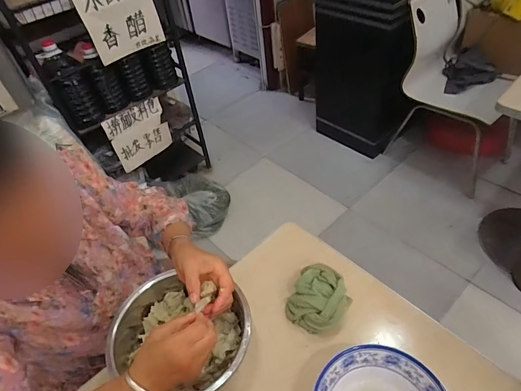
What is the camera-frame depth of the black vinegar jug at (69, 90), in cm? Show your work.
Edges: (51, 40), (84, 129)
Physical size across the line of sight: about 38.5 cm
Size in pixels = sqrt((84 - 51)^2 + (129 - 40)^2) = 95 px
Focal length: about 370 px
Distance from the camera = focal length * physical size / size in pixels = 370 * 38.5 / 95 = 149.9 cm
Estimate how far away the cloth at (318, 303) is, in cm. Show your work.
Edges: (334, 269), (303, 329)
Physical size across the line of sight: about 13.0 cm
Size in pixels = sqrt((334 - 303)^2 + (329 - 269)^2) = 68 px
Distance from the camera = focal length * physical size / size in pixels = 370 * 13.0 / 68 = 70.7 cm
